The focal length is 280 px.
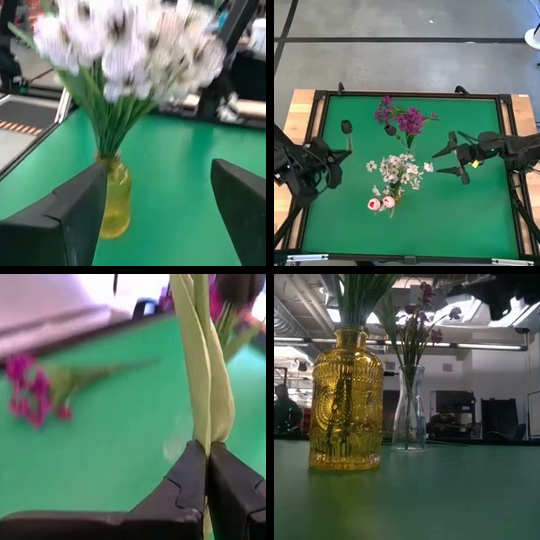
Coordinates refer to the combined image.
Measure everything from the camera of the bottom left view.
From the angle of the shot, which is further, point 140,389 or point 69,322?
point 69,322

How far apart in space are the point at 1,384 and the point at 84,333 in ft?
0.67

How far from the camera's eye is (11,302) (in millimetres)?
2458

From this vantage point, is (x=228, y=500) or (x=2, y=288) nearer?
(x=228, y=500)

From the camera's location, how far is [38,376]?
0.49m

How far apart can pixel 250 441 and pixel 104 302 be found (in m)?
2.52

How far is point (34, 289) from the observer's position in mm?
2674

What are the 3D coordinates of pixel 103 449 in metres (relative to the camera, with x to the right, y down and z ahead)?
(-0.045, 0.067, 0.454)

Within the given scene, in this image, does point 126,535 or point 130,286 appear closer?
point 126,535

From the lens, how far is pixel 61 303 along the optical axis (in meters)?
2.59

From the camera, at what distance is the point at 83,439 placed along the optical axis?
46.2 cm

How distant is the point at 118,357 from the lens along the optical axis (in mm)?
615

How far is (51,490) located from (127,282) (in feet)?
8.86

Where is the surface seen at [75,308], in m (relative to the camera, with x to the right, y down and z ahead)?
(-0.513, -0.898, 2.603)

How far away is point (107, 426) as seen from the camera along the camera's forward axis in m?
0.49

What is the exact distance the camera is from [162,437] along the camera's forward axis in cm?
48.4

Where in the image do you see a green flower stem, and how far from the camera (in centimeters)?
(200, 351), 10.3 centimeters

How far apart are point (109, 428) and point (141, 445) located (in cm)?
6.1
